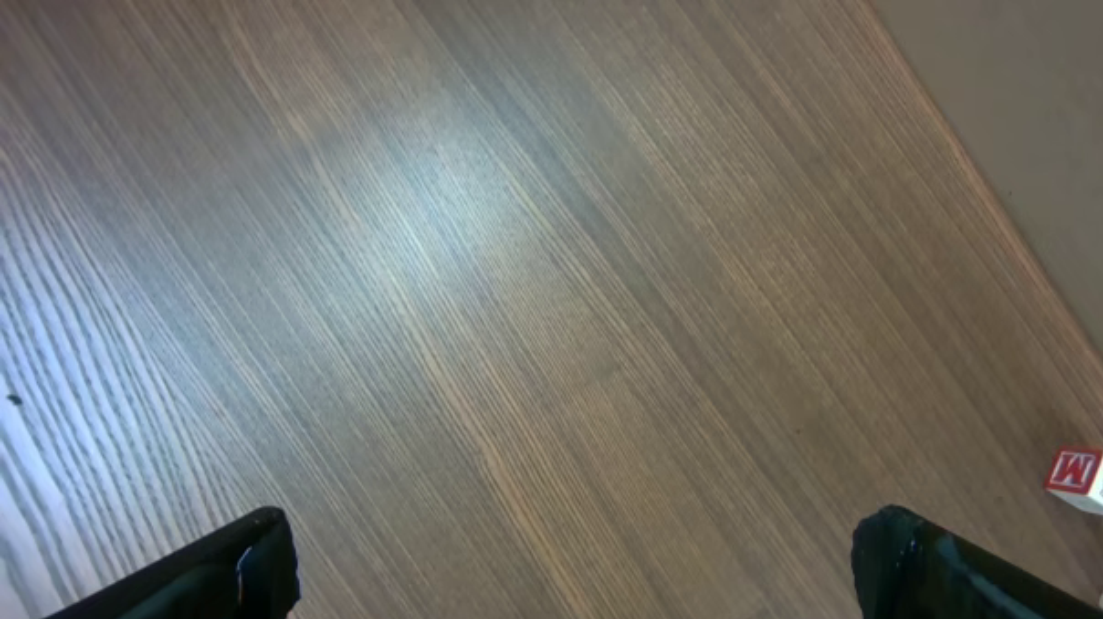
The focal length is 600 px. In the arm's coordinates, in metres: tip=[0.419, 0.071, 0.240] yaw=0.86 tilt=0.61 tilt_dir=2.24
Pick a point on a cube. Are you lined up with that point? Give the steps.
Cube: at (1092, 481)
Where the gripper would land if it went straight down: (528, 451)
Offset right in the image ≈ 0.332 m
Offset up in the image ≈ -0.016 m
Image right, in the arm's axes = (cos(yaw), sin(yaw)) = (cos(0.86), sin(0.86)) = (0.652, 0.758)
Image up, in the arm's axes = (-sin(yaw), cos(yaw)) = (-0.758, 0.652)
Move = offset right * image right + offset up * image up = 0.332 * (0.652, 0.758) + (-0.016) * (-0.758, 0.652) = (0.229, 0.241) m
Goal = tip + move = (0.419, 0.071) + (0.229, 0.241) = (0.648, 0.312) m
Distance to move = sqrt(0.229^2 + 0.241^2) = 0.332 m
Lined up (within 0.02 m)? 0.332 >= 0.02, so no
